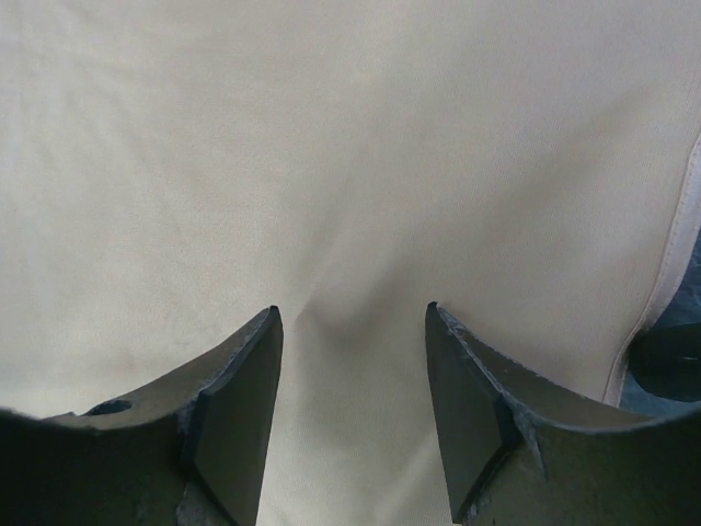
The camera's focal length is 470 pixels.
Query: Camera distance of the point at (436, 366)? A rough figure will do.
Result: 13 centimetres
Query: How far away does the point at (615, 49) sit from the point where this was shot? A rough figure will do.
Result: 14 centimetres
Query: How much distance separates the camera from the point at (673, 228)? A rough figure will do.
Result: 14 centimetres
